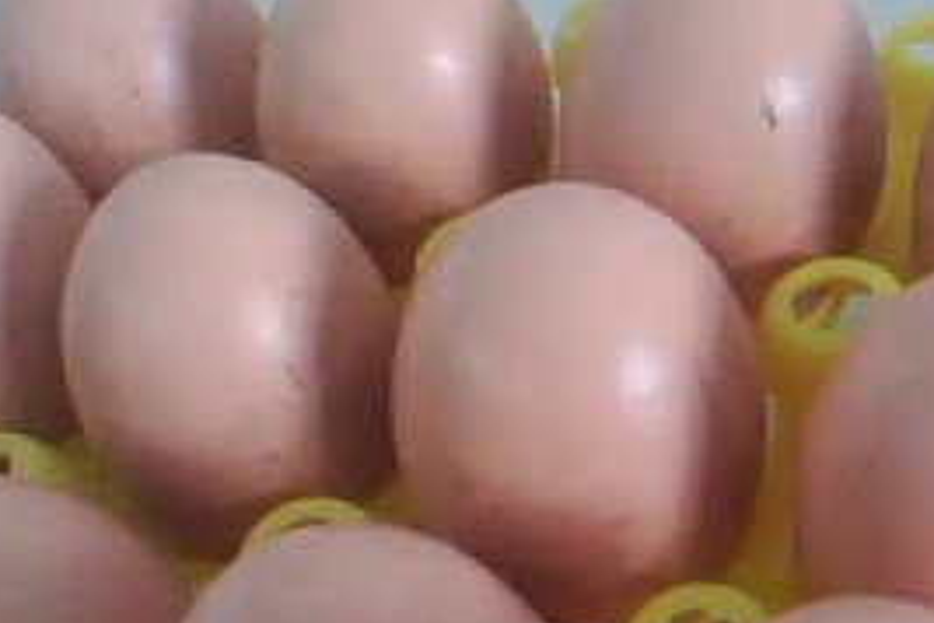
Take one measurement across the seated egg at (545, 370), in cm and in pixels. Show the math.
Physical size ≈ 4.3 cm
Opposite edges: (417, 277), (746, 516)
Apparent size = √((746 - 417)² + (516 - 277)²) = 407 px
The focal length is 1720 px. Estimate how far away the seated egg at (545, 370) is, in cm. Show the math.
Distance from the camera = focal length · physical size / apparent size = 1720 · 4.3 / 407 = 18.2 cm
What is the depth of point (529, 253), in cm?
17.7
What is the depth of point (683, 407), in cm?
17.6
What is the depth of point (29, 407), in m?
0.225
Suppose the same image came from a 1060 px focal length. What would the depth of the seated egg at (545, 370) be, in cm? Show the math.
Distance from the camera = focal length · physical size / apparent size = 1060 · 4.3 / 407 = 11.2 cm
